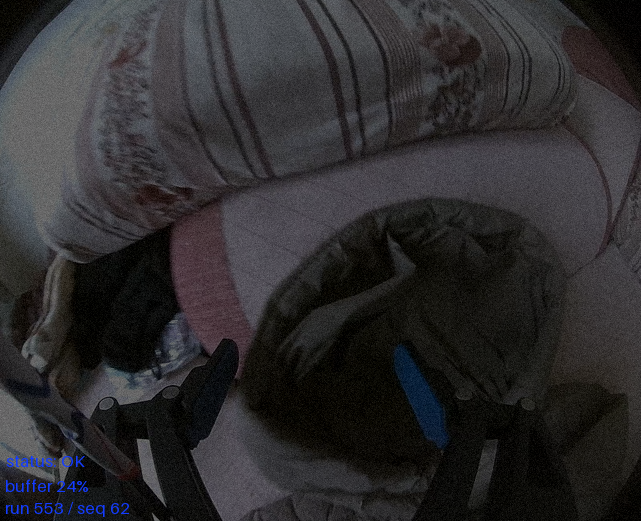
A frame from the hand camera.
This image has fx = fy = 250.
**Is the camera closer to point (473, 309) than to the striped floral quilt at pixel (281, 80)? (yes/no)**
No.

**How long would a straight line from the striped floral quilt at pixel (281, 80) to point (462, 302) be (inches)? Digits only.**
9.0

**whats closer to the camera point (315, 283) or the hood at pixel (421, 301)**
point (315, 283)

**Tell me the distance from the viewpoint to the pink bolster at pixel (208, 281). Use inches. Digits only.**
9.1

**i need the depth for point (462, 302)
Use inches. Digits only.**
7.3

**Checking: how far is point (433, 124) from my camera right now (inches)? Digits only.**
7.3

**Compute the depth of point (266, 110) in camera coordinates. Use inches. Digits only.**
6.0

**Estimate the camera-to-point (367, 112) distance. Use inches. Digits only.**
6.6

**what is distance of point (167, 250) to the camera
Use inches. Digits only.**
11.1

